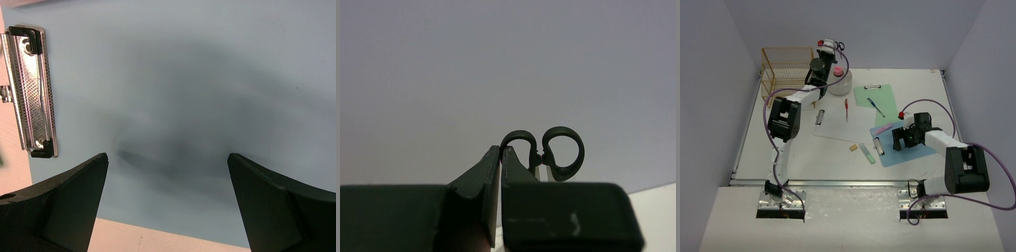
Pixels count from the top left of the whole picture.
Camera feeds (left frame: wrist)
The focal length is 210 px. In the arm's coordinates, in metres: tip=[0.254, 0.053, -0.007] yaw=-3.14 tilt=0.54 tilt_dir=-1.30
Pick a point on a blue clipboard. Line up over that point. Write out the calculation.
Blue clipboard: pixel (184, 78)
Where the gripper would land: (169, 153)
Offset right in the picture ≈ 0.011 m
Offset up in the picture ≈ 0.056 m
Picture right, in the arm's axes = (cos(yaw), sin(yaw)) = (cos(-3.14), sin(-3.14)) = (-1.000, -0.002)
Picture up, in the arm's axes = (-sin(yaw), cos(yaw)) = (0.002, -1.000)
Move = offset right · picture right + offset up · picture up = 0.011 · (-1.000, -0.002) + 0.056 · (0.002, -1.000) = (-0.011, -0.056) m
Goal = tip + move = (0.254, 0.053) + (-0.011, -0.056) = (0.243, -0.003) m
Distance to move = √((-0.011)² + (-0.056)²) = 0.057 m
Lined up already (within 0.02 m)? 0.057 ≥ 0.02, so no
